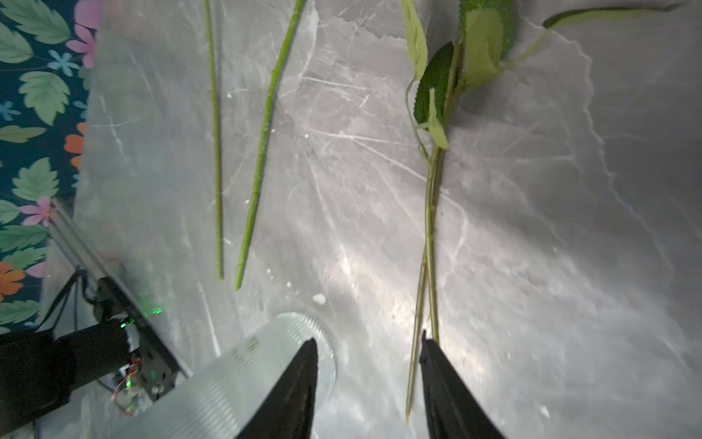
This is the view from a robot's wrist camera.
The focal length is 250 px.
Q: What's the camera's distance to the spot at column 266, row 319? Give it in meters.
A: I'd estimate 0.252 m.
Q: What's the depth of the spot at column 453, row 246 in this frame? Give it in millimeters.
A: Looks like 176 mm.
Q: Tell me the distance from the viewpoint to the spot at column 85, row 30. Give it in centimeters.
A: About 40.0 cm.
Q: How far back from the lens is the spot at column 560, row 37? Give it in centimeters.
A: Maybe 14.6 cm.
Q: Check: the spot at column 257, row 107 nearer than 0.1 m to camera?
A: No.
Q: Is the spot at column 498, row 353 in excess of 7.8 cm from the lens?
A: Yes.
